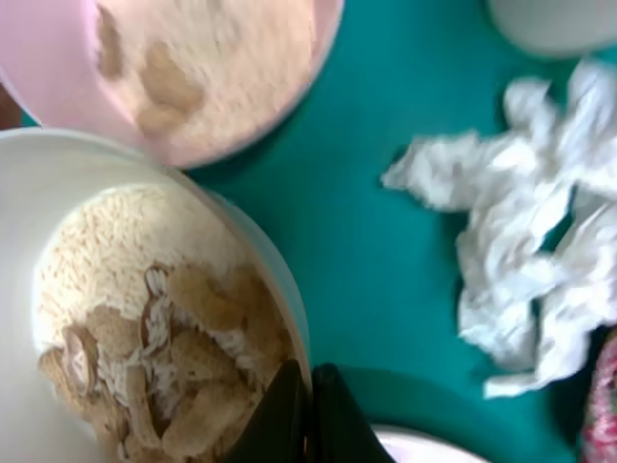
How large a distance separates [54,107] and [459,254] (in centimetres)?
15.3

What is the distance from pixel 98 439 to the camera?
13.3cm

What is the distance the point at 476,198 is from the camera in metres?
0.14

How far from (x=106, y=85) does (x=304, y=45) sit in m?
0.08

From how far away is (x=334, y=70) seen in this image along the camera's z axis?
0.559 feet

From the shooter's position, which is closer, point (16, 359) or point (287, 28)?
point (16, 359)

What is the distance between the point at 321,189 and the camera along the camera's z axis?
0.575 feet

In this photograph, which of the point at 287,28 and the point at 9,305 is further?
the point at 287,28

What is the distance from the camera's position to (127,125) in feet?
0.55

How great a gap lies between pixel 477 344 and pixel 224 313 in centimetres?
10.7

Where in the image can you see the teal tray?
[413, 193]

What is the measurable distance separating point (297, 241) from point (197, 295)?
0.195 feet

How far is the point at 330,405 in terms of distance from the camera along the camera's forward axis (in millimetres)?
70

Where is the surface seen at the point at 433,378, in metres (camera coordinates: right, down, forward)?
(0.054, 0.063, 0.178)

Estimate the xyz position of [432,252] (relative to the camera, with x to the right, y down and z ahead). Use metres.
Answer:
(0.051, 0.009, 0.173)

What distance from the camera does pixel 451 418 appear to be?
0.18 metres

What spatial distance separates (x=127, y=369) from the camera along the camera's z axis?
0.13 meters
